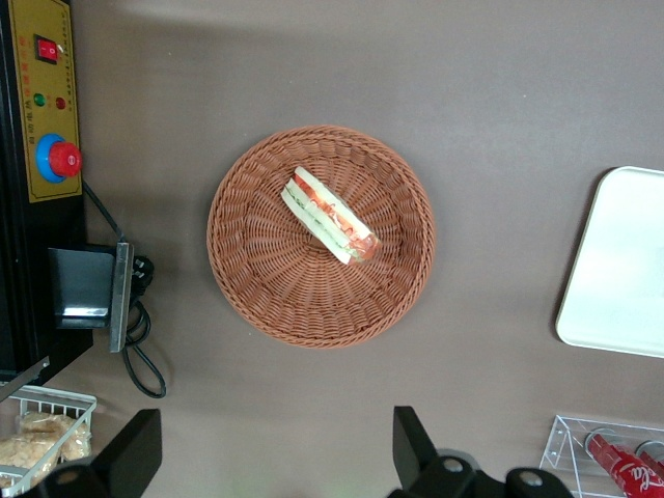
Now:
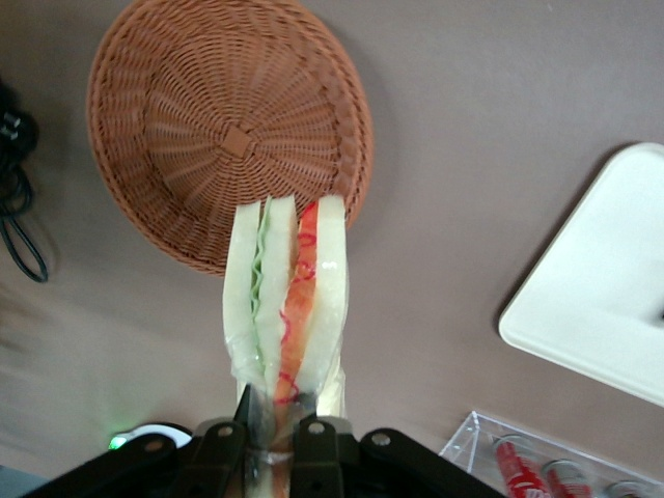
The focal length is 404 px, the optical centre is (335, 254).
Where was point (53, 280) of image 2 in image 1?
[169, 393]
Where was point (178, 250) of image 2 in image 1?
[289, 334]
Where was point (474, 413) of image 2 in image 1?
[559, 417]
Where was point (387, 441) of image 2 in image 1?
on the gripper
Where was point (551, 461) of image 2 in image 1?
[639, 444]
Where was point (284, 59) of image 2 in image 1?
[348, 170]
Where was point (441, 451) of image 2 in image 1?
[540, 462]
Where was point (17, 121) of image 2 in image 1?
[141, 264]
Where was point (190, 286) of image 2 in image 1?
[292, 367]
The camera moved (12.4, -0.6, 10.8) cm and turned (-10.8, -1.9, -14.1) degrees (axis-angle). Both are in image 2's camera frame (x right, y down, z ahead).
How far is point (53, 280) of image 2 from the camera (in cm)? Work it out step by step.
In image 1: (169, 393)
Lens distortion: small
Corrected for the turn = (169, 393) rotated by (10.8, 1.9, 14.1) degrees = (172, 271)
Disparity in x = 172 − 53 = 119 px
Pixels from centre = 172 − 335 = -163 px
Depth = (focal length × move right − pixels from centre × move ahead) ÷ disparity = (404 × 12.4 − (-163) × 10.8) ÷ 119 = (5009.6 − (-1760.4)) ÷ 119 = 6770 ÷ 119 = 56.9 cm
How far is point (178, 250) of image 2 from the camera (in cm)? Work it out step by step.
In image 1: (289, 334)
Lens distortion: small
Corrected for the turn = (289, 334) rotated by (10.8, 1.9, 14.1) degrees = (295, 246)
Disparity in x = 295 − 178 = 117 px
Pixels from centre = 295 − 335 = -40 px
Depth = (focal length × move right − pixels from centre × move ahead) ÷ disparity = (404 × 12.4 − (-40) × 10.8) ÷ 117 = (5009.6 − (-432)) ÷ 117 = 5441.6 ÷ 117 = 46.5 cm
